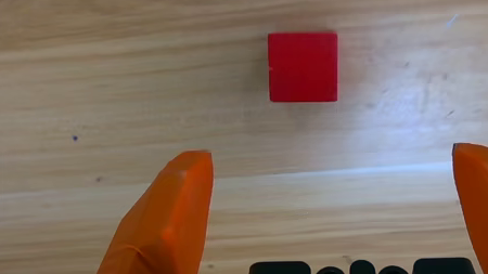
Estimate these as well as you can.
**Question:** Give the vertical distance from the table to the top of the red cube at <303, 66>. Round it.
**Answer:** Its top is 4 centimeters up.

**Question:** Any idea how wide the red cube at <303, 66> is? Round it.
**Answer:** The red cube at <303, 66>: about 4 centimeters.

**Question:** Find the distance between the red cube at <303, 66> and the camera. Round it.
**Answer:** Around 25 centimeters.

